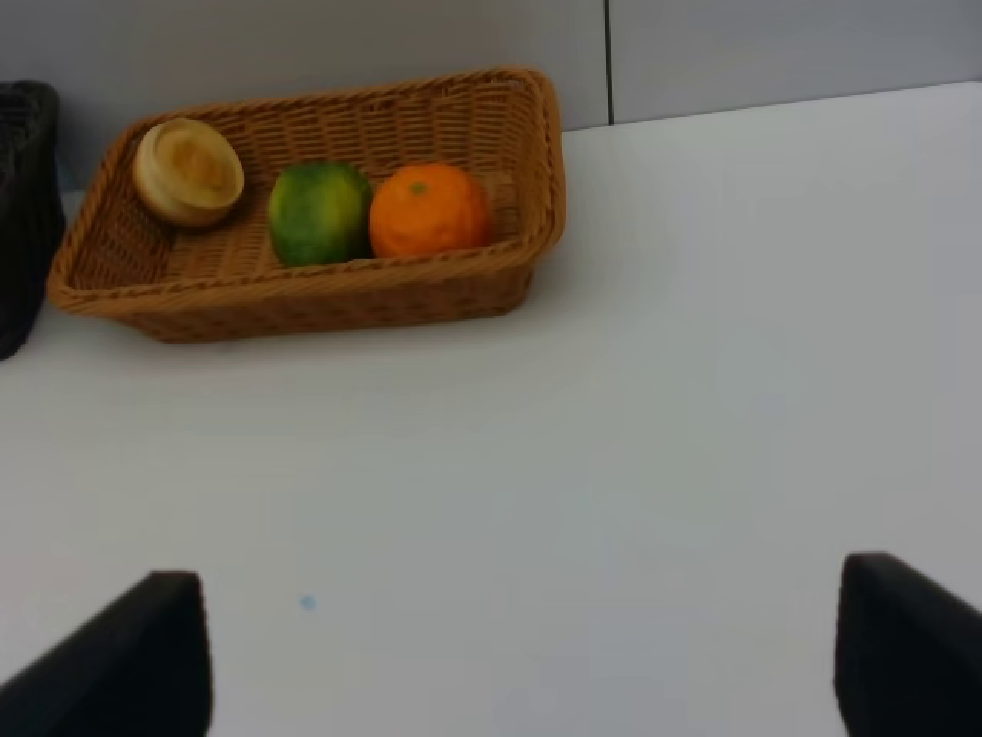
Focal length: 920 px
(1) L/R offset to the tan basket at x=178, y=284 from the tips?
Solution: Should be 6.9 in to the left.
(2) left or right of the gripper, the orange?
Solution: Confirmed: left.
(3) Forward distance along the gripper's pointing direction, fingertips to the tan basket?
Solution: 15.6 in ahead.
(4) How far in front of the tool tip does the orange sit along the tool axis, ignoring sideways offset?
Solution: Approximately 16.6 in.
